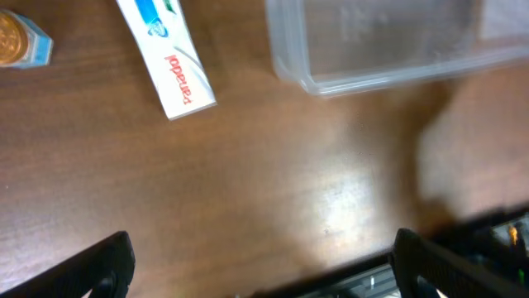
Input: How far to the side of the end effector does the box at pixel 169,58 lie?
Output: Left by 3.5 inches
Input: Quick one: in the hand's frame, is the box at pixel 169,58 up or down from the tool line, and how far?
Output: Up by 1.5 inches
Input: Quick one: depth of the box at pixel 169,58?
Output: About 9.7 inches
